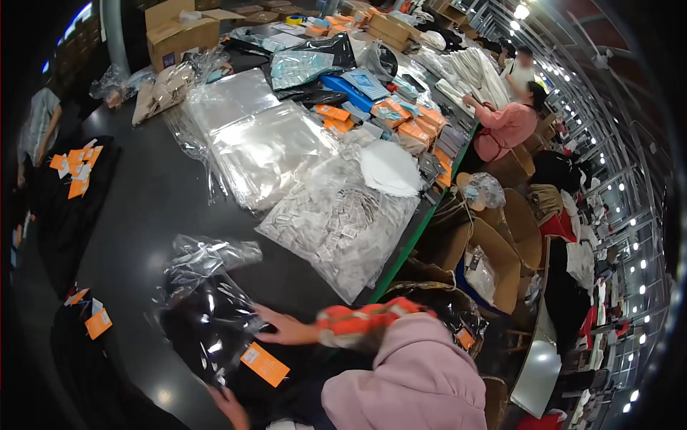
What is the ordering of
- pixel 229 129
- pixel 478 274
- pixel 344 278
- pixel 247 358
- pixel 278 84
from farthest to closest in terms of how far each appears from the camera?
pixel 478 274
pixel 278 84
pixel 229 129
pixel 344 278
pixel 247 358

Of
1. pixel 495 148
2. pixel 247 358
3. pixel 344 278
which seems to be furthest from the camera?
pixel 495 148

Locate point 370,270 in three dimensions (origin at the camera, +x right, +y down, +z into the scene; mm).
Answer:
(77, 131, 626)

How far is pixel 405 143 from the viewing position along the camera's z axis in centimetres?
75.8

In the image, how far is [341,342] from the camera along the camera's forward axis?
0.42 m

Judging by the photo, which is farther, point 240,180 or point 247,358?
point 240,180

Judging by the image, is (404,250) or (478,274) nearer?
(404,250)

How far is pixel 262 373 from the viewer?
41.4cm

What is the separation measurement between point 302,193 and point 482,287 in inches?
45.09

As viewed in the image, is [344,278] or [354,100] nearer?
[344,278]

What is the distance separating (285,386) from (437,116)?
1271 mm

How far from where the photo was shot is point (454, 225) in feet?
3.96

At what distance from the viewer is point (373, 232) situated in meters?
0.61

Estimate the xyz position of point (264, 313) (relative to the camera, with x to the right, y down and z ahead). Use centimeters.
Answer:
(-18.6, 21.0, 46.7)

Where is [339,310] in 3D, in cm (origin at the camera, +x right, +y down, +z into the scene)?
(-0.8, 18.5, 45.4)

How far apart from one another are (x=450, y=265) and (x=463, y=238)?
7.30 inches

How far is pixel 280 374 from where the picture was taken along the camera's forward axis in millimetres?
421

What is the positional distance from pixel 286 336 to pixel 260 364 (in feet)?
0.38

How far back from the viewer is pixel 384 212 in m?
0.61

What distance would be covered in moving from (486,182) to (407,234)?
0.88 metres

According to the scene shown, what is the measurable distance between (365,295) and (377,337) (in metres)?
0.24

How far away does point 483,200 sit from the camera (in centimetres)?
123.3

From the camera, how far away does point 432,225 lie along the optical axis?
1365 millimetres
